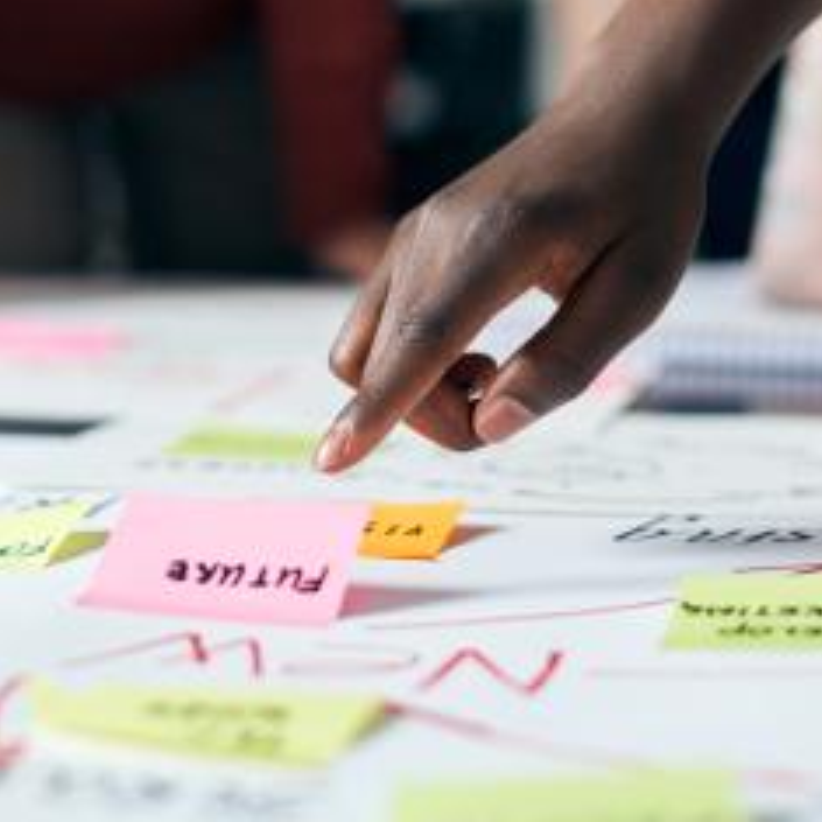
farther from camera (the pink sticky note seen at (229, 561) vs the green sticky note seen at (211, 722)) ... The pink sticky note.
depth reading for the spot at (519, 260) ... 943 millimetres.
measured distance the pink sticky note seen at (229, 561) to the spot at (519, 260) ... 128 millimetres.
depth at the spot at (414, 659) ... 926 millimetres.
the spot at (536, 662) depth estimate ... 921 millimetres.
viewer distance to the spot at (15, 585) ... 997 millimetres.
